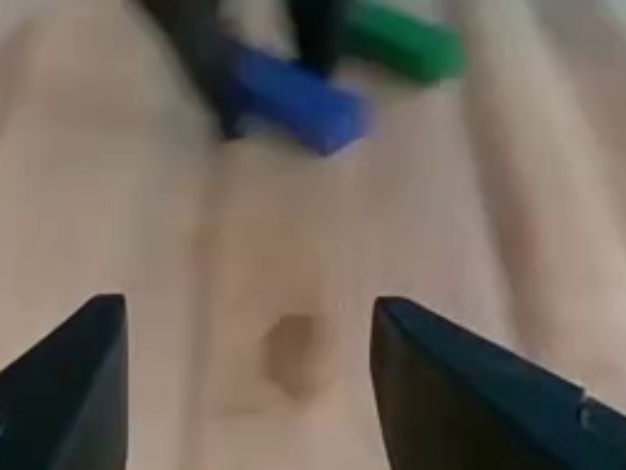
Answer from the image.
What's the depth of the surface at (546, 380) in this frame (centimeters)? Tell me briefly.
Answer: The camera depth at the surface at (546, 380) is 8.5 centimetres.
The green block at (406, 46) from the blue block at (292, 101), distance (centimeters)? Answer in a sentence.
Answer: Taking depth into account, the green block at (406, 46) and the blue block at (292, 101) are 6.3 centimetres apart.
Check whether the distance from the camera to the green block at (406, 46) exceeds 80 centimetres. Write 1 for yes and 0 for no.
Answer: 0
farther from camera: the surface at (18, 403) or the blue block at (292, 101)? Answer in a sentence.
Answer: Of the pair the surface at (18, 403) and the blue block at (292, 101), the one farther out is the blue block at (292, 101).
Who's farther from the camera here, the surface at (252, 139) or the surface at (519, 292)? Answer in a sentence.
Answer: Ranking the surface at (252, 139) and the surface at (519, 292) by depth, the farther comes out as the surface at (252, 139).
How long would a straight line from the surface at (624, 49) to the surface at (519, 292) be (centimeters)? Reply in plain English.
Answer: Straight-line distance, the surface at (624, 49) to the surface at (519, 292): 16.2 centimetres.
